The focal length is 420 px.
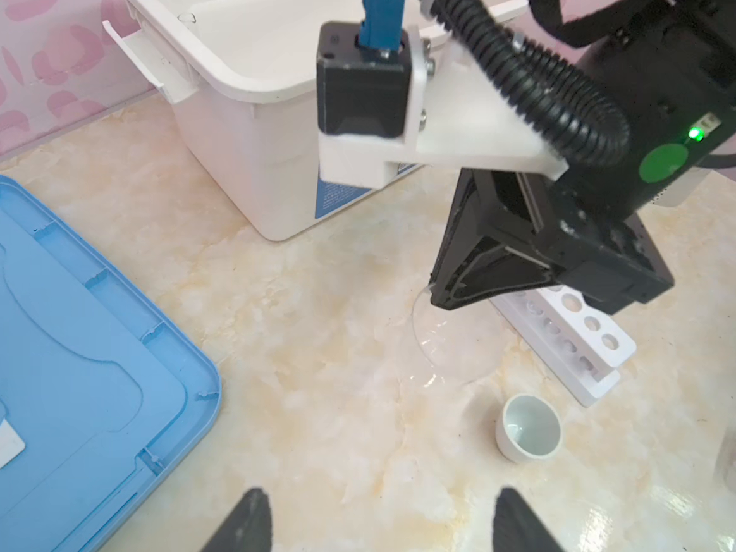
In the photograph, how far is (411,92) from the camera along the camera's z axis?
0.140 m

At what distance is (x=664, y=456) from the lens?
1.117ft

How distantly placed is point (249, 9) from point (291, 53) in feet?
0.233

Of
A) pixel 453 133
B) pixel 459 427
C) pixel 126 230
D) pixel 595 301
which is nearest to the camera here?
pixel 453 133

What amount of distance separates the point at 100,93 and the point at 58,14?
0.087 m

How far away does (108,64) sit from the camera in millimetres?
506

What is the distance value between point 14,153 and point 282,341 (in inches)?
14.47

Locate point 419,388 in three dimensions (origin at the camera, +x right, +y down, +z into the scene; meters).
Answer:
(0.043, 0.086, 0.349)

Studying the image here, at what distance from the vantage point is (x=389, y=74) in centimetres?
13.6

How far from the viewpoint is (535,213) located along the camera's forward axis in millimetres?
148

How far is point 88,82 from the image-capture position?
49.9cm

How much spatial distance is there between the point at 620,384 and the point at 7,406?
0.482m

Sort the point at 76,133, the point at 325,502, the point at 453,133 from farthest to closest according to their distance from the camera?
1. the point at 76,133
2. the point at 325,502
3. the point at 453,133

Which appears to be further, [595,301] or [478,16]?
[595,301]

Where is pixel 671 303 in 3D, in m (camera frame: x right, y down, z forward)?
(0.316, 0.026, 0.434)

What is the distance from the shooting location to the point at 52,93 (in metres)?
0.475

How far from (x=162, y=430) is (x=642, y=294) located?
305 mm

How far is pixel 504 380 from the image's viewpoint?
363 mm

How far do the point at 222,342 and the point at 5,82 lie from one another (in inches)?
13.91

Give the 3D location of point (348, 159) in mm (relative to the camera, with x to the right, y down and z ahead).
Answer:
(-7, -41, 157)

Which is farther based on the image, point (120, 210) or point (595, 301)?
point (120, 210)

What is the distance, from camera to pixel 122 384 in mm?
320
